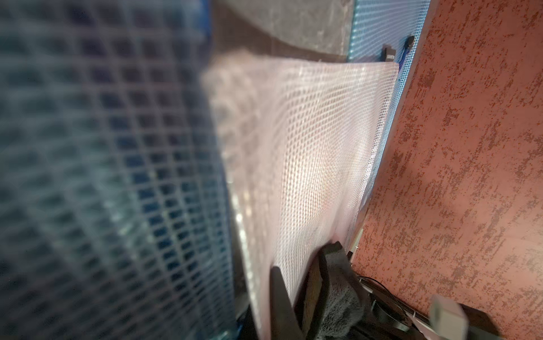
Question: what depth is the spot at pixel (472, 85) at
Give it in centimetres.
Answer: The camera is 44.6 centimetres from the spot at pixel (472, 85).

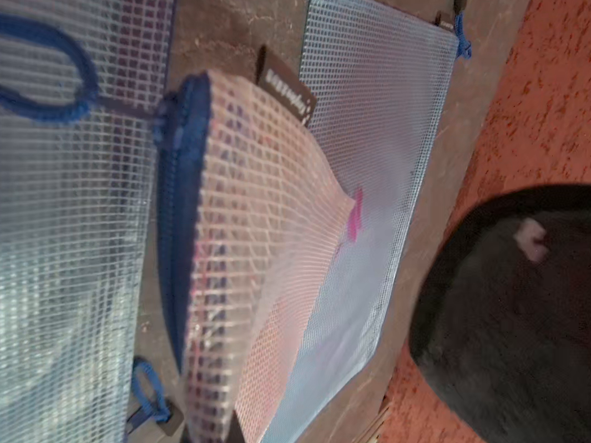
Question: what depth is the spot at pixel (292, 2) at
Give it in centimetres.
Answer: The camera is 17.3 centimetres from the spot at pixel (292, 2).

